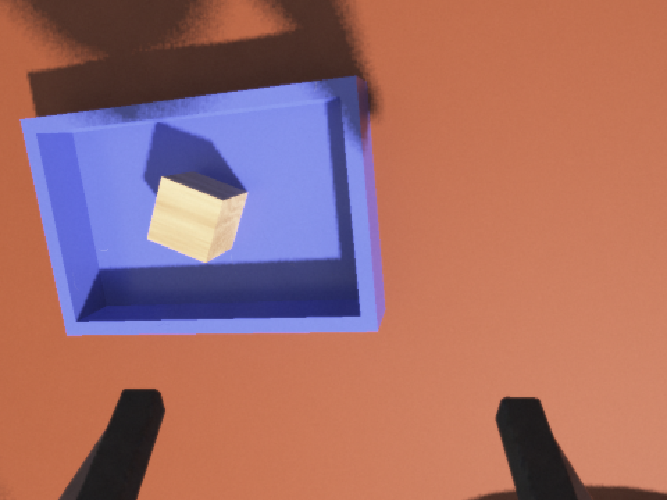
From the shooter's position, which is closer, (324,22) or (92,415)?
(324,22)

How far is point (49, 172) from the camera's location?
185 mm

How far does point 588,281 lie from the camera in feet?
0.570

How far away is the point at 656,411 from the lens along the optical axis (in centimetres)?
17.9

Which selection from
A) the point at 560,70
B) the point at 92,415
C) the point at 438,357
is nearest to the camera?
the point at 560,70

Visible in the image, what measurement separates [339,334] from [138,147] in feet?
0.337

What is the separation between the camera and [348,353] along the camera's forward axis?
0.649ft

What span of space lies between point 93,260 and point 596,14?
19.5 cm

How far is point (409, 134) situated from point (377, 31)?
0.035 metres

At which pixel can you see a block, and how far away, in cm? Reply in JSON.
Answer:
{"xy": [196, 215], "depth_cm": 17.0}

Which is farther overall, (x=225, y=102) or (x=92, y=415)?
(x=92, y=415)

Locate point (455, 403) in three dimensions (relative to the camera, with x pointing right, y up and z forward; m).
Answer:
(0.045, -0.057, 0.193)

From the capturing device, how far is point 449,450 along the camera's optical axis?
198 mm

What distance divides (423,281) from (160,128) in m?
0.110

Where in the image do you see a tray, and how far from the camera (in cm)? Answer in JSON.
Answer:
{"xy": [275, 231], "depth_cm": 18.9}

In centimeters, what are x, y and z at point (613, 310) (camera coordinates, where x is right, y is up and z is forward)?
(9.3, -2.0, 17.4)

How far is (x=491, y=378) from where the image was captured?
0.188 metres

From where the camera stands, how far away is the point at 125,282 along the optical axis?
20.8 cm

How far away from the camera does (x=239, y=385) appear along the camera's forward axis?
0.693 ft
